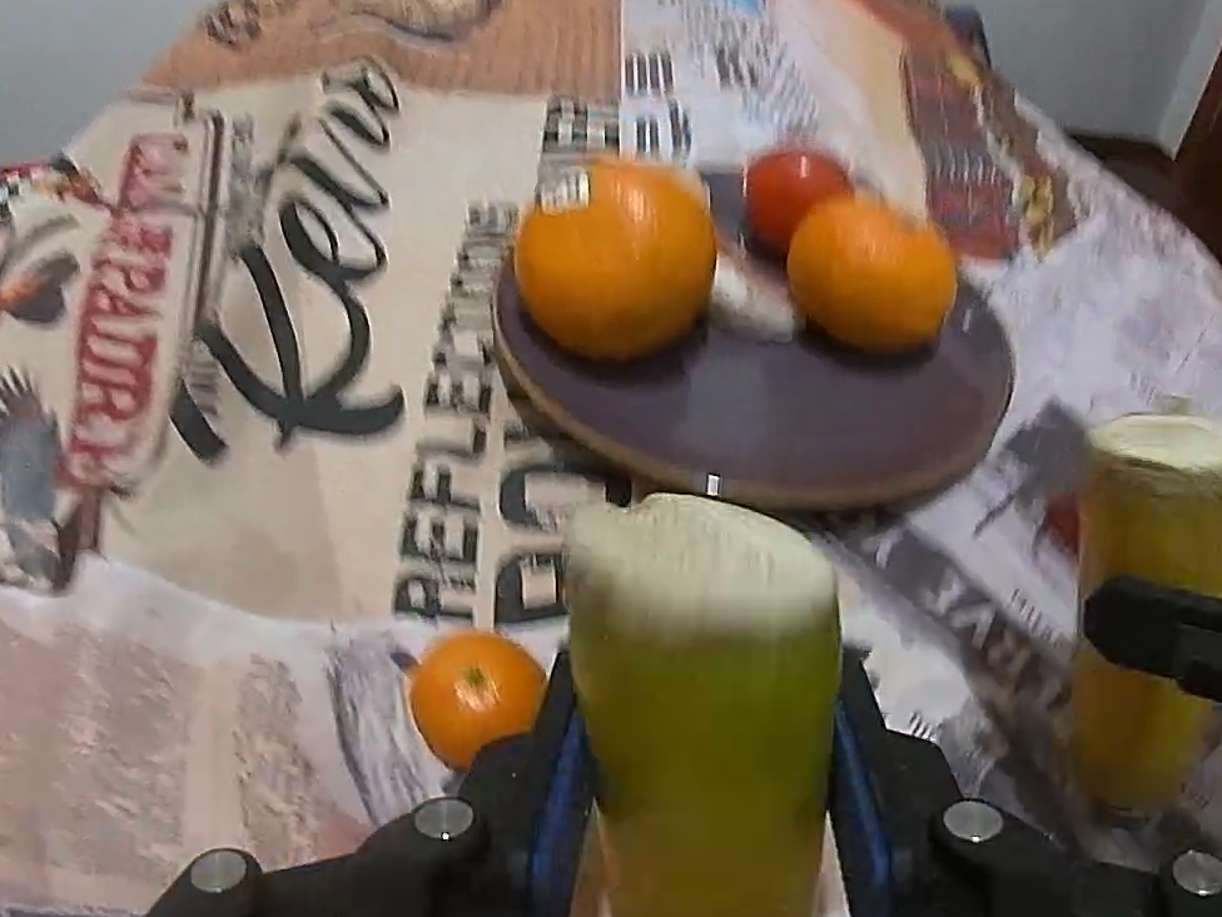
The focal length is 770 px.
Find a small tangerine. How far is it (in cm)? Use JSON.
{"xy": [473, 692], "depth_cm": 16.3}
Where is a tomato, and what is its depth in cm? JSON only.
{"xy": [798, 194], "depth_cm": 29.3}
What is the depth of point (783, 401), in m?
0.27
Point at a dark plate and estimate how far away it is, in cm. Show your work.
Pixel: (786, 410)
Edge pixels: (495, 343), (1005, 417)
Apparent size = sqrt((1005 - 495)^2 + (417 - 343)^2) = 515 px
Physical size ≈ 17.4 cm
Distance = focal length * physical size / apparent size = 770 * 17.4 / 515 = 26.0 cm
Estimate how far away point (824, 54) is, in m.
0.46
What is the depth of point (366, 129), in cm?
33.7
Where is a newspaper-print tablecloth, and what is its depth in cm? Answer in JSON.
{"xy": [85, 549], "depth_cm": 16.9}
